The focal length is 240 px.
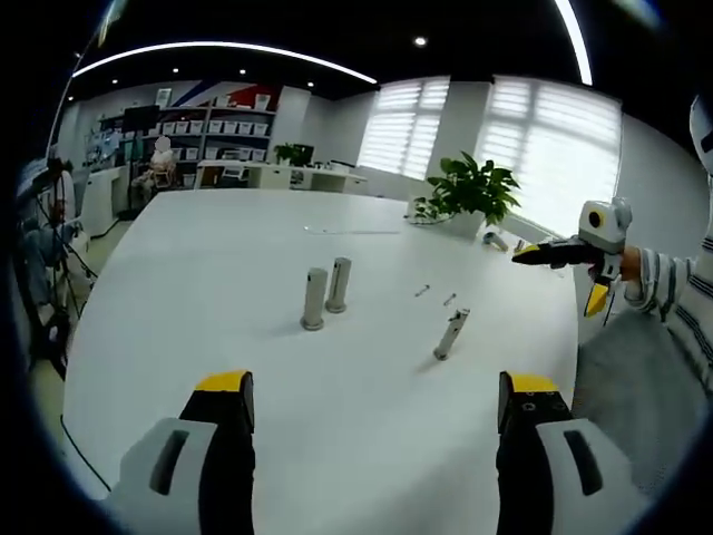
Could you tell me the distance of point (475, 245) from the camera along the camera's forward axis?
0.845m

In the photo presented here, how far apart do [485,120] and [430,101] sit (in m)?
1.020

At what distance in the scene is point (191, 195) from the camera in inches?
24.75

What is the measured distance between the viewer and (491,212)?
0.856 metres

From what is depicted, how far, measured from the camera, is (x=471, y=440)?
150 mm

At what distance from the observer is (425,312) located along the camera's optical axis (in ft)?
1.080

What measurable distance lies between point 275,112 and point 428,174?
3.725m

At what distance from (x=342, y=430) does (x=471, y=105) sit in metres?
3.350

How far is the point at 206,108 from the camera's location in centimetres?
298.1

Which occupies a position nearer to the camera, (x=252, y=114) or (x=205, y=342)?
(x=205, y=342)

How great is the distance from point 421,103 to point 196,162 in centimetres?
434.6

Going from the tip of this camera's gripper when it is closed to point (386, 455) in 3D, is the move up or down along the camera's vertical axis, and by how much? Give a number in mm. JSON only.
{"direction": "down", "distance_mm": 74}

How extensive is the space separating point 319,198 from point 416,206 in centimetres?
40.5

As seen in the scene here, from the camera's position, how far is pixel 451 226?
94.8 cm

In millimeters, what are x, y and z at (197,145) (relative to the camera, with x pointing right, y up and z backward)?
(-3487, 2554, -3257)

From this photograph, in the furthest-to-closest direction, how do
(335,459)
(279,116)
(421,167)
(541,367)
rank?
(279,116) → (421,167) → (541,367) → (335,459)

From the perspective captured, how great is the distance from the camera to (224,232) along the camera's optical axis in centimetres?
41.6

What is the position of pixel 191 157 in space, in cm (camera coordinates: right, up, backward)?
(-363.0, 231.3, -328.6)

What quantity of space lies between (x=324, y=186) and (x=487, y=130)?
265.8 cm

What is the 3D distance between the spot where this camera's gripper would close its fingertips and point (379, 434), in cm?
7.3

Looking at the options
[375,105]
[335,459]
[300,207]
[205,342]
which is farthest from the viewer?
[375,105]

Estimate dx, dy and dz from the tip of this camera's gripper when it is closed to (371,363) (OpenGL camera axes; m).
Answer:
(-0.003, -0.031, -0.103)

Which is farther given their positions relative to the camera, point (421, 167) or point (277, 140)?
point (277, 140)

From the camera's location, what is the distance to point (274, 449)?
116mm

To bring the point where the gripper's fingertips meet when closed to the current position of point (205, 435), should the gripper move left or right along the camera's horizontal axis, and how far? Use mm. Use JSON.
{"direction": "left", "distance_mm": 50}

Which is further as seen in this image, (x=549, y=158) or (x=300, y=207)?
(x=549, y=158)

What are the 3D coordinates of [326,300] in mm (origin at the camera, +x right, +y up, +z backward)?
(-54, -34, -283)
